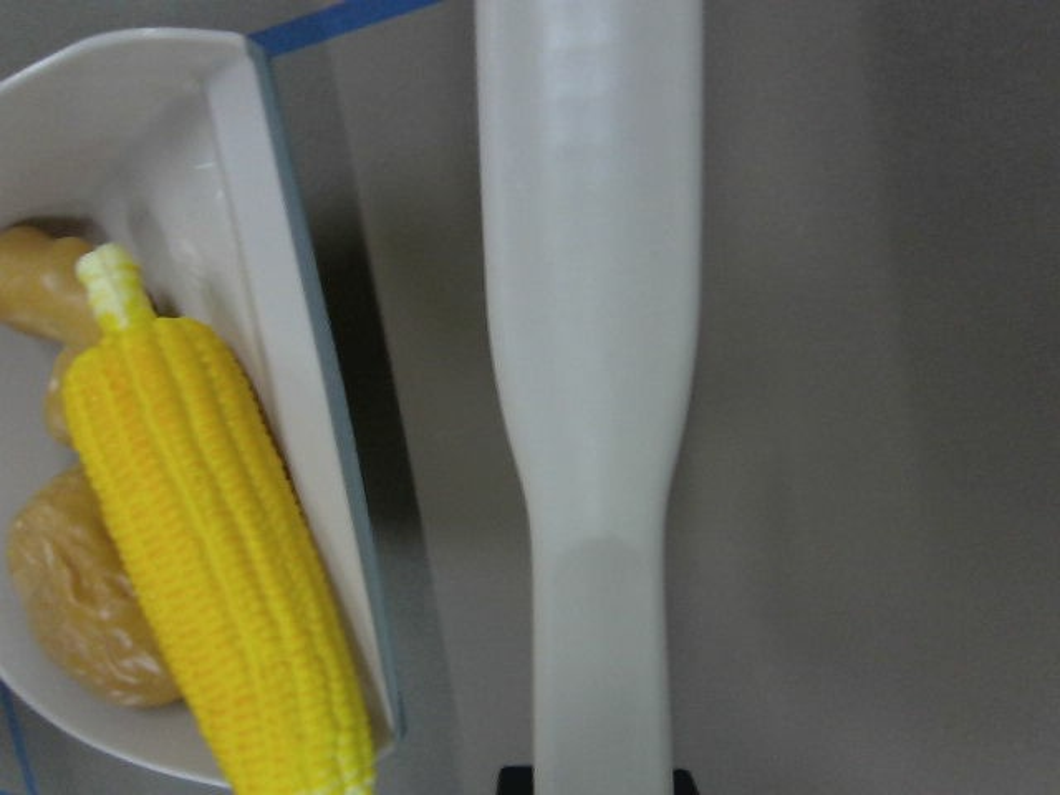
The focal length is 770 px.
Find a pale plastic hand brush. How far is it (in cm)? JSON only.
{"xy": [590, 86], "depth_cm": 10.9}
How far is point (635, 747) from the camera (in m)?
0.118
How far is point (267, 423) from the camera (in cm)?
25.4
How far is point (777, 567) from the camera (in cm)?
25.0
